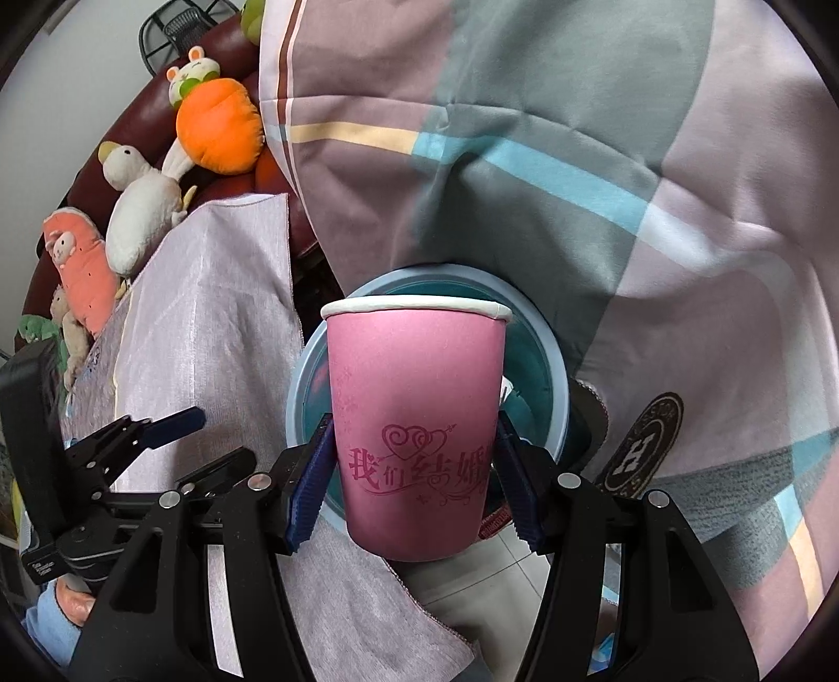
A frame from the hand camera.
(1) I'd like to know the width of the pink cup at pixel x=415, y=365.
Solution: 2.0 inches.
